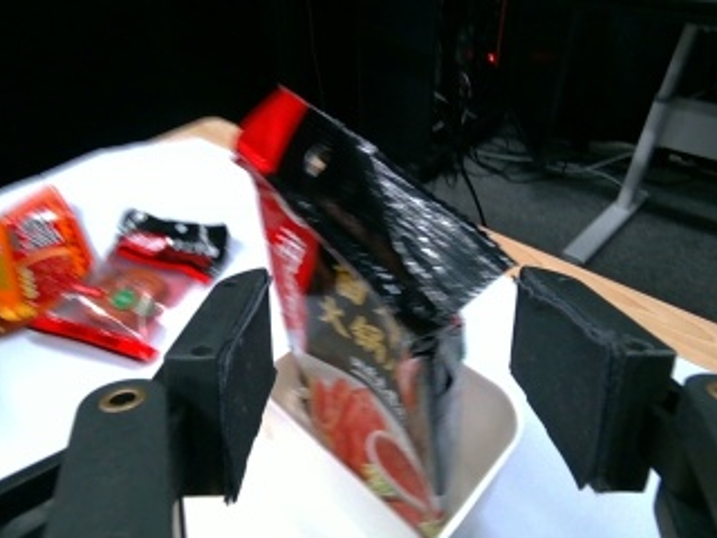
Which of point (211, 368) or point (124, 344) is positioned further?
point (124, 344)

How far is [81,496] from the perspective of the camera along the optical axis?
0.160 ft

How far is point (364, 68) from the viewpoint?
164.1 cm

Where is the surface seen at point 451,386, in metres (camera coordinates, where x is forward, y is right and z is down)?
(0.145, 0.028, 0.035)

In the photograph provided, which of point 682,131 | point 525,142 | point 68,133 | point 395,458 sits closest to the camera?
point 395,458

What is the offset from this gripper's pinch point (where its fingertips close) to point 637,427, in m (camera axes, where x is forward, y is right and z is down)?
(-0.042, 0.033, 0.016)

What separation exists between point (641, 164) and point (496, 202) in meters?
0.453

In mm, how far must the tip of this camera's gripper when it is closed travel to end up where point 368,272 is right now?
19

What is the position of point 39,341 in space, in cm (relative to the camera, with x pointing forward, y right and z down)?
(37.6, -25.1, 5.7)

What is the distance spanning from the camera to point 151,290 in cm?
39.4

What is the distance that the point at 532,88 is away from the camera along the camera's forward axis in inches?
68.49

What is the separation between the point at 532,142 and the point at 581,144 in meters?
0.418

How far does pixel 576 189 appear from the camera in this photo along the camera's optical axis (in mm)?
1772

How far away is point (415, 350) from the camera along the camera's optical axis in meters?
0.119

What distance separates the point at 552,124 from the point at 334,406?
4.980 feet

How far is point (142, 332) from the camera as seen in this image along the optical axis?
37.1 cm

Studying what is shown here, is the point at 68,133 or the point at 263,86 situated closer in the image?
the point at 68,133

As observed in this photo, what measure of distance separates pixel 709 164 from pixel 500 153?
741mm

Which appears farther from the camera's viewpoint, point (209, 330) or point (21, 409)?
point (21, 409)

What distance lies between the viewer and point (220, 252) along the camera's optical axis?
0.440 metres

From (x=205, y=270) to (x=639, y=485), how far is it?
0.396 m

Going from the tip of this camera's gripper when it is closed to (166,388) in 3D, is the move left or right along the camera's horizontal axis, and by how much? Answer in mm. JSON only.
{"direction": "left", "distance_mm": 34}

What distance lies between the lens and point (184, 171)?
58.1 centimetres

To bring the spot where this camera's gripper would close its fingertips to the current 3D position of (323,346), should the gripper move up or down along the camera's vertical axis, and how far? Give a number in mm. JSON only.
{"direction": "down", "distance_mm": 30}

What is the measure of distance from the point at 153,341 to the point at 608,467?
0.356 meters

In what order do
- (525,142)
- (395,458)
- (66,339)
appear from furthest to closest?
1. (525,142)
2. (66,339)
3. (395,458)

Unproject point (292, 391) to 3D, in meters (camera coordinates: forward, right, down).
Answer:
(0.291, -0.040, 0.073)
